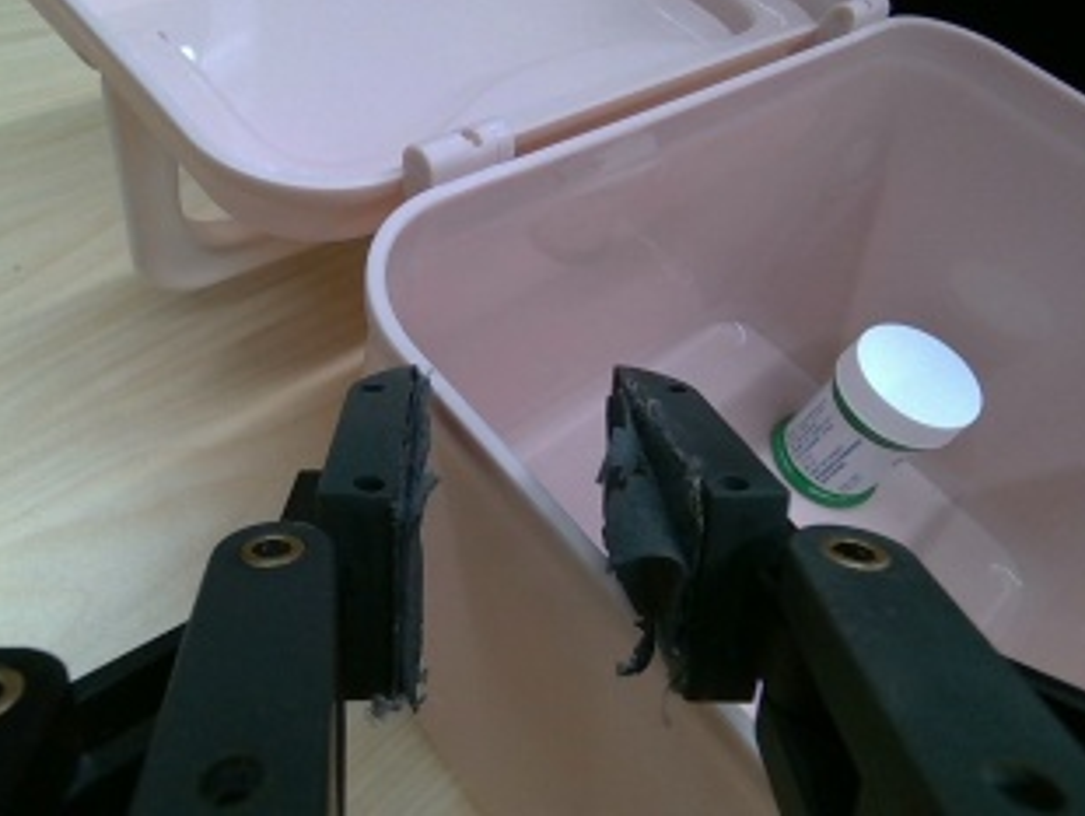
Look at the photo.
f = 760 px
> If the robot picked up the white handle, would it need to carry it left or right to reach the lid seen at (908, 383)?
Options: left | right
right
> width of the lid less than 2 centimetres?
Options: No | Yes
No
> Relative to the white handle, is the lid up or down in the image?
Options: down | up
down
> When the white handle is moved over to the hinge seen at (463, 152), does it end up farther from the camera or closer to it?
Options: closer | farther
closer
> To get to the hinge, which way along the depth axis does the lid move, closer to the camera or farther from it?
Options: farther | closer
closer
> Compared to the lid, does the hinge lie to the left or the right in this wrist-camera image?
Options: right | left
left
> On the screen, to get to the hinge, which vertical direction does the lid need to take?
Options: down | up
up
